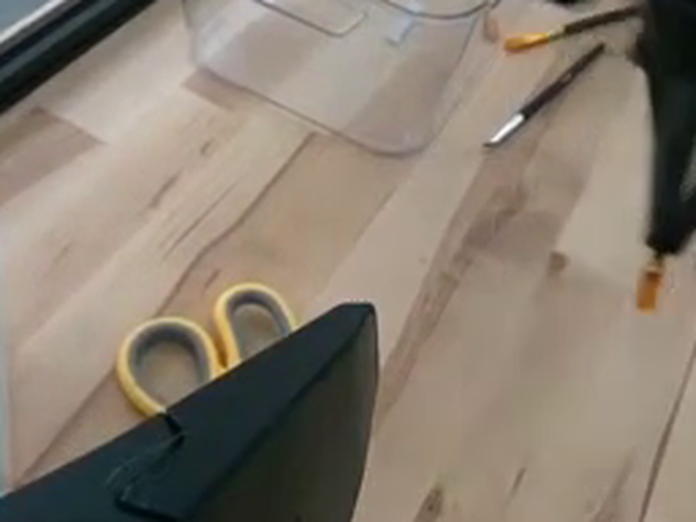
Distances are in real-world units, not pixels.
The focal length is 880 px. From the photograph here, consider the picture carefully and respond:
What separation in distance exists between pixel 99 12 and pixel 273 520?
463 millimetres

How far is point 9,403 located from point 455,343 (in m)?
0.184

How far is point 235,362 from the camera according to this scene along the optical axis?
386 mm

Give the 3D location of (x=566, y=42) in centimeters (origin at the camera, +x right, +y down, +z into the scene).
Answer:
(14.2, -14.3, 55.4)

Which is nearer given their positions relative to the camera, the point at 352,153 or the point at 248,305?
the point at 248,305

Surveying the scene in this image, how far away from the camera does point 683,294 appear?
443mm

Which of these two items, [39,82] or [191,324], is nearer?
[191,324]

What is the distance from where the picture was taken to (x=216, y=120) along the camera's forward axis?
47.7cm

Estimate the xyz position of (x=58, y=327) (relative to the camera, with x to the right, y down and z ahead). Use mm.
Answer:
(-118, 27, 399)

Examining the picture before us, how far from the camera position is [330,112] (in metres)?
0.472

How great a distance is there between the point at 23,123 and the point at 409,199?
0.631 ft

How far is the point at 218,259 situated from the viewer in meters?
0.426

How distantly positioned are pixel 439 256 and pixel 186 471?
1.237ft

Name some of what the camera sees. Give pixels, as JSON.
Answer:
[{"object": "orange bristles", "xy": [648, 284]}]

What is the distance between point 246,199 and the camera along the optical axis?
449 mm

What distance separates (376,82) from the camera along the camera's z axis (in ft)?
1.441

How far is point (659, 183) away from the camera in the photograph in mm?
271

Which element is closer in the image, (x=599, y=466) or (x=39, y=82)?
(x=599, y=466)
